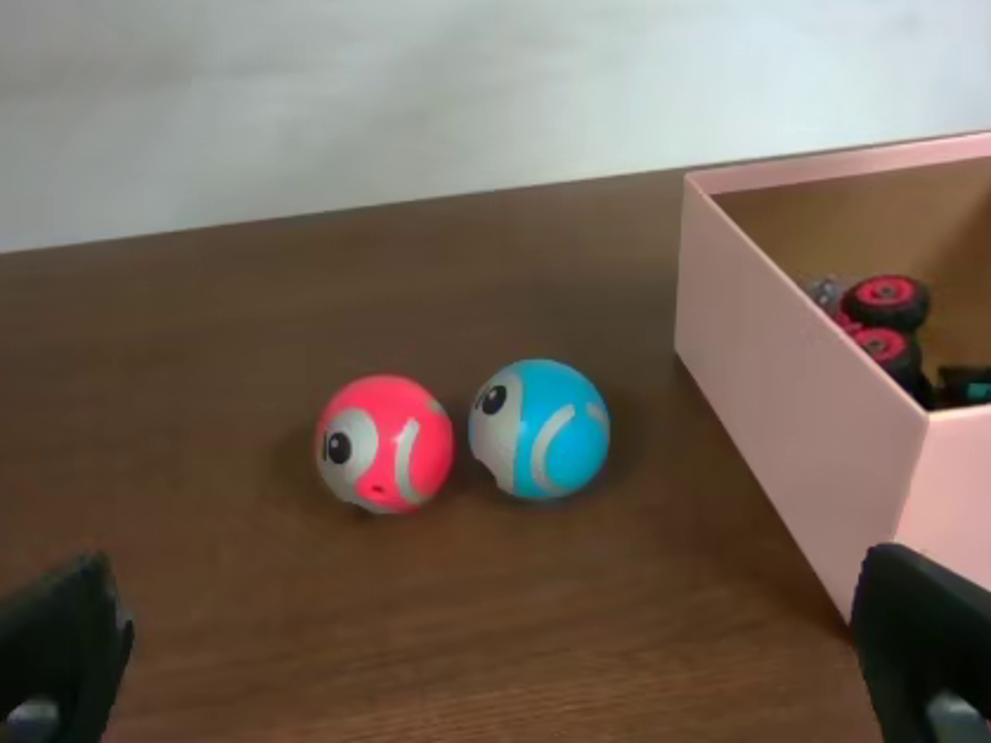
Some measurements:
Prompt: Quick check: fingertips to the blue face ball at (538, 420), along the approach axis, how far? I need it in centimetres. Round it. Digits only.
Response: 18

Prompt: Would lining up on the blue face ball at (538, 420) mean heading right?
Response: Yes.

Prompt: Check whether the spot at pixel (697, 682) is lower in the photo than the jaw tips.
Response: Yes.

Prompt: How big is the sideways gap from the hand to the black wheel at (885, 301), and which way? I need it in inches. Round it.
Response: 7 to the right

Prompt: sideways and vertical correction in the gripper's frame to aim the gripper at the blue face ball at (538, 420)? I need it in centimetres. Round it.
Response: 2 to the right, then 10 down

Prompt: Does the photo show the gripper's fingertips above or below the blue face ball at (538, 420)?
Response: Below.

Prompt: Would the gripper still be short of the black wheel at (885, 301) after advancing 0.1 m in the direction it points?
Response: Yes.

